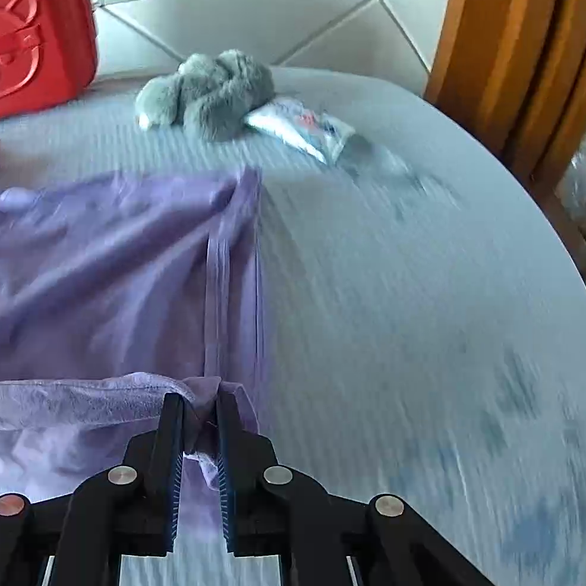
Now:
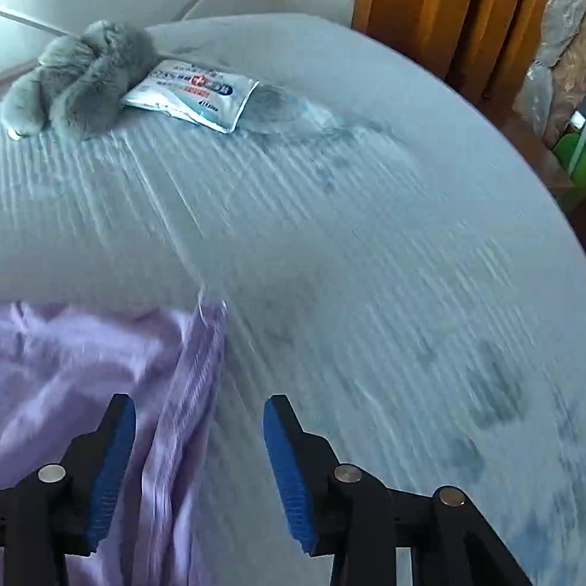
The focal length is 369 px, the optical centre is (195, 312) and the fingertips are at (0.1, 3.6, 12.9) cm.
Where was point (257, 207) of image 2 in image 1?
[347, 221]
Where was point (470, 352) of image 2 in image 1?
[498, 354]
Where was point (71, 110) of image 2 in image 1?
[204, 115]
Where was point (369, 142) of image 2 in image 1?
[433, 193]
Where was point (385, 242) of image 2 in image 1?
[439, 264]
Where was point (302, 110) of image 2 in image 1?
[384, 158]
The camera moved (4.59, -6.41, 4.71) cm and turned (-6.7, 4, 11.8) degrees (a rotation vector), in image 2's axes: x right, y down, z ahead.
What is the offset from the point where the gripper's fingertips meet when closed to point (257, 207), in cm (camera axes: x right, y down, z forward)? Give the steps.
Same point in image 1: (347, 221)
Lens distortion: too large to triangulate
Estimated depth ≈ 23.6 cm
Right of the camera ≈ 4.1 cm
Down from the camera ≈ -7.0 cm
From the fingertips = (right, down, depth) - fingertips = (4.1, -7.0, 23.6) - (0.1, 3.6, 12.9) = (4.0, -10.6, 10.7) cm
Between the fingers? no
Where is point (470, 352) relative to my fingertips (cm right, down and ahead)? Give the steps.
Same point in image 1: (498, 354)
Lens distortion: too large to triangulate
Estimated depth ≈ 18.1 cm
Right of the camera ≈ 17.0 cm
Down from the camera ≈ 2.5 cm
From the fingertips = (right, down, depth) - fingertips = (17.0, 2.5, 18.1) - (0.1, 3.6, 12.9) = (16.9, -1.1, 5.2) cm
Between the fingers? no
